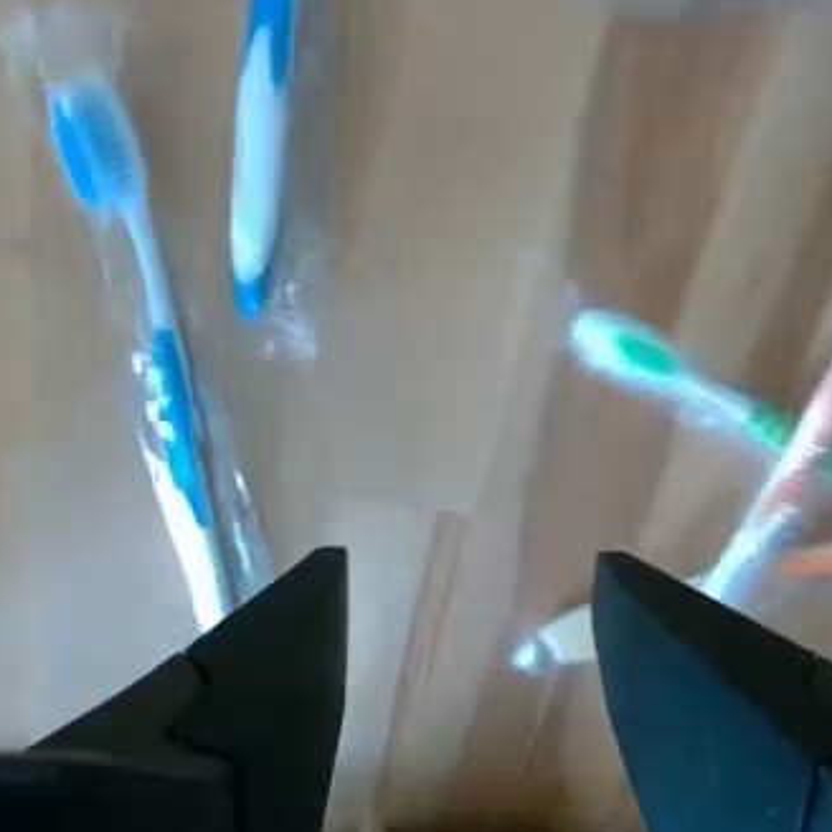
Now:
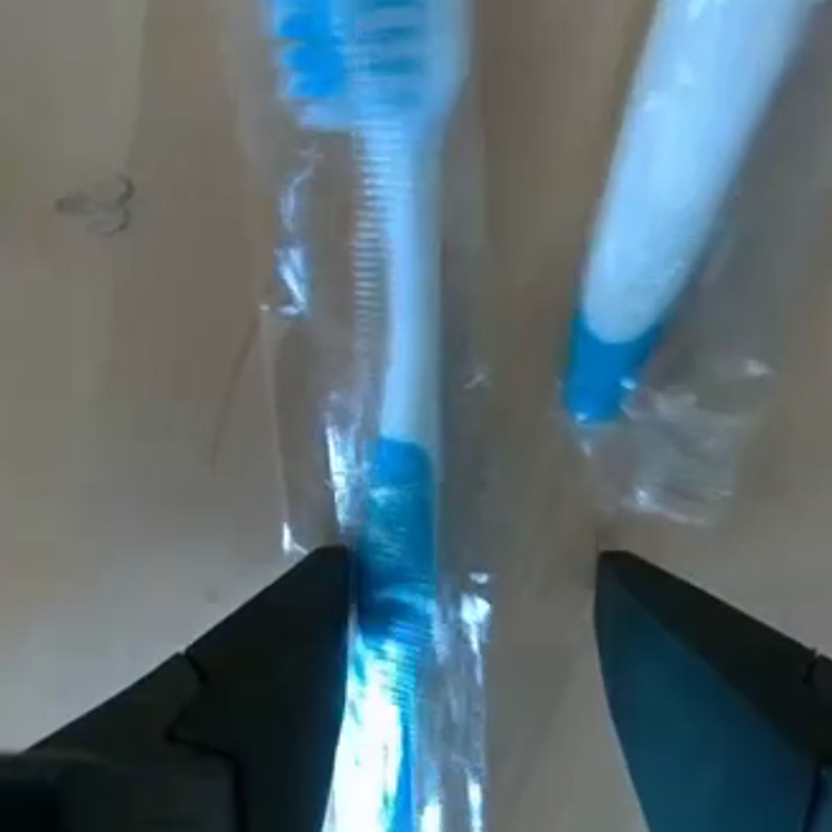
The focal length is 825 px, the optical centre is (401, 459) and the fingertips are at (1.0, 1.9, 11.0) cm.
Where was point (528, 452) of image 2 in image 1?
[227, 350]
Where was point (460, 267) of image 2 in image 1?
[168, 245]
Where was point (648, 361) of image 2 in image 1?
[268, 287]
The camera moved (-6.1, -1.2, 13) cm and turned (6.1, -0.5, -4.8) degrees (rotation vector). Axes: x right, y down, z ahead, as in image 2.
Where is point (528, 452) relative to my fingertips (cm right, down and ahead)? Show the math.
Same point in image 1: (227, 350)
Lens distortion: small
Corrected for the turn = (227, 350) rotated by (-6.1, 0.5, 4.8) degrees = (242, 425)
Shift in x = 242 - 528 = -286 px
Pixels from centre = 242 - 401 = -159 px
Depth = (focal length * move right - pixels from centre * move ahead) / shift = (825 * (-6.1) - (-159) * 13) / (-286) = (-5032.5 - (-2067)) / (-286) = -2965.5 / (-286) = 10.4 cm
Right of the camera = (x - centre x) * depth / focal length = (528 - 401) * 10.4 / 825 = 1.6 cm
Down from the camera = (y - centre y) * depth / focal length = (452 - 459) * 10.4 / 825 = -0.1 cm
From the fingertips = (right, down, depth) - fingertips = (1.6, -0.1, 10.4) - (1.0, 1.9, 11.0) = (0.6, -2.0, -0.6) cm
Would closing now pinch that exact spot? no
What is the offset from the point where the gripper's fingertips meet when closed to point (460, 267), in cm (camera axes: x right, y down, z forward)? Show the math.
Same point in image 1: (168, 245)
Lens distortion: small
Corrected for the turn = (168, 245) rotated by (-6.1, 0.5, 4.8) degrees = (196, 319)
Shift in x = 196 - 460 = -264 px
Pixels from centre = 196 - 401 = -205 px
Depth = (focal length * move right - pixels from centre * move ahead) / shift = (825 * (-6.1) - (-205) * 13) / (-264) = (-5032.5 - (-2665)) / (-264) = -2367.5 / (-264) = 9.0 cm
Right of the camera = (x - centre x) * depth / focal length = (460 - 401) * 9.0 / 825 = 0.6 cm
Down from the camera = (y - centre y) * depth / focal length = (267 - 459) * 9.0 / 825 = -2.1 cm
From the fingertips = (right, down, depth) - fingertips = (0.6, -2.1, 9.0) - (1.0, 1.9, 11.0) = (-0.4, -4.0, -2.0) cm
Would closing now pinch that exact spot? no
